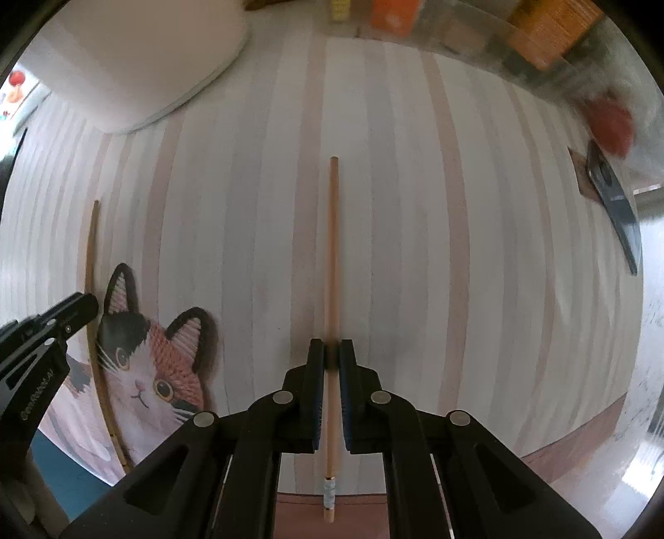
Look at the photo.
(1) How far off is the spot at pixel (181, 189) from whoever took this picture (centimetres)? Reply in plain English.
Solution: The range from the camera to the spot at pixel (181, 189) is 14.0 centimetres.
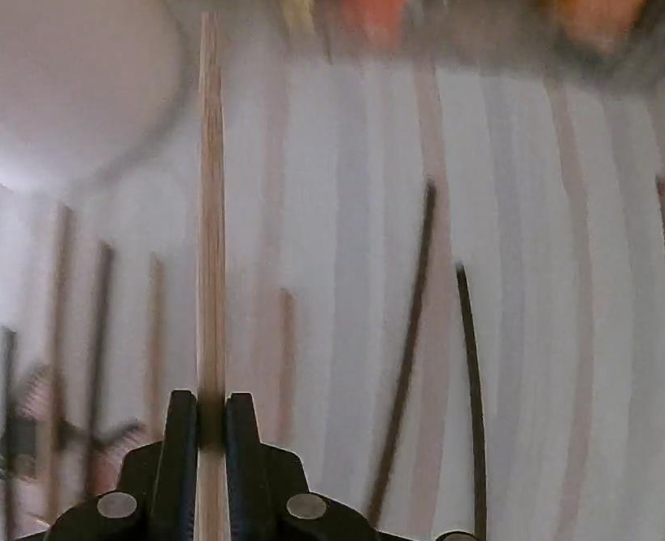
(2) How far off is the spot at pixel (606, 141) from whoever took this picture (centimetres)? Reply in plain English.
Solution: The range from the camera to the spot at pixel (606, 141) is 24.8 centimetres.
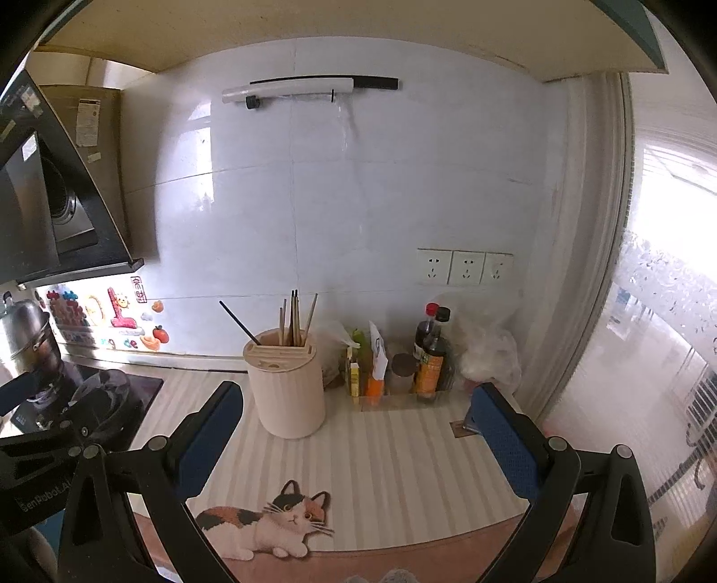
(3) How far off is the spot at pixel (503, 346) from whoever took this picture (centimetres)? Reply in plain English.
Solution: The range from the camera to the spot at pixel (503, 346) is 58.9 centimetres.
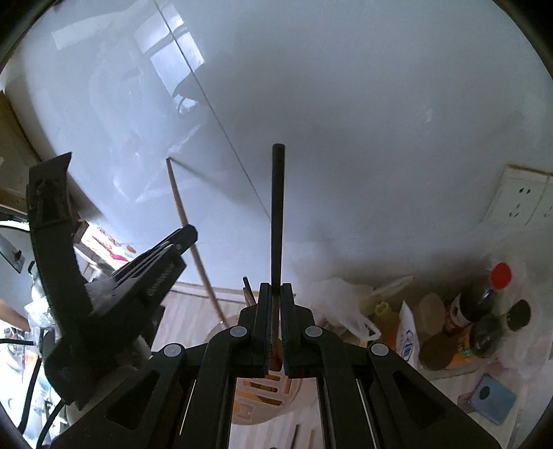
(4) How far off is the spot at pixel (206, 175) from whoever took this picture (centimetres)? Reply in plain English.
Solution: The range from the camera to the spot at pixel (206, 175) is 20.2 centimetres.
